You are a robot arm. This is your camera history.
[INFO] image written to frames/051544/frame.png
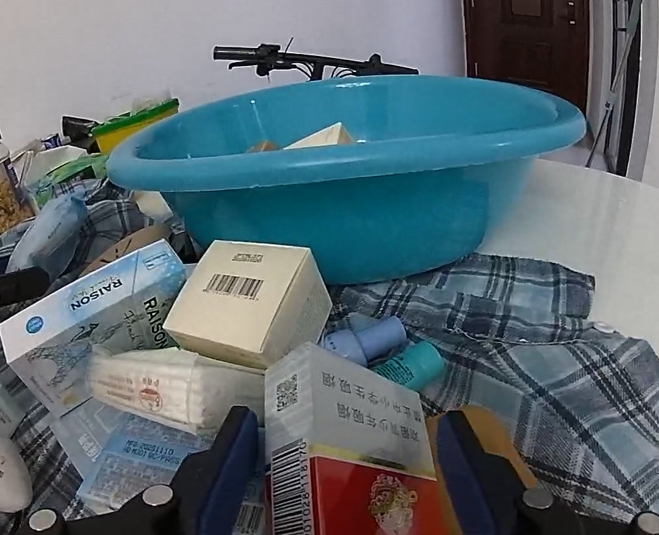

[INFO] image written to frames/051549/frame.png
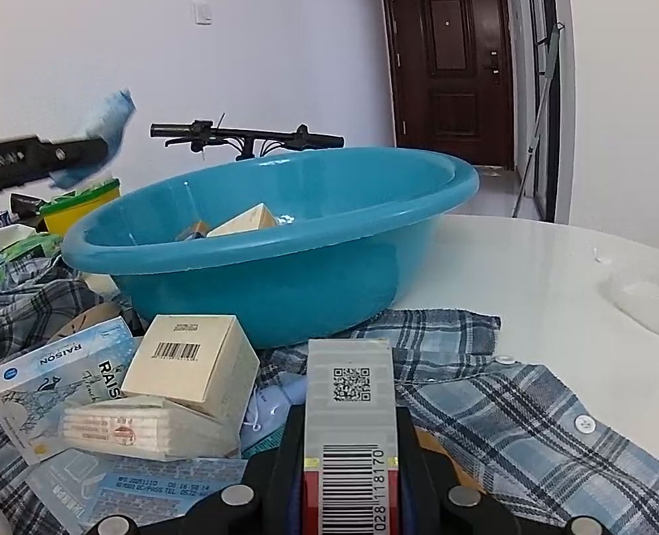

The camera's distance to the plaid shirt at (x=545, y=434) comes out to 179 mm.
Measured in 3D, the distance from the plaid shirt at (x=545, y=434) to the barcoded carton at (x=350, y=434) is 147 mm.
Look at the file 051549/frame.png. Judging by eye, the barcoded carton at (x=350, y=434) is 89 mm from the camera.
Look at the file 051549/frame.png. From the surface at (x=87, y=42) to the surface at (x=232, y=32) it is 732 mm.
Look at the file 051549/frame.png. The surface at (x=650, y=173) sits 1118 mm from the camera.
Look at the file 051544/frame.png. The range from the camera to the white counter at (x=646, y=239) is 268 mm.
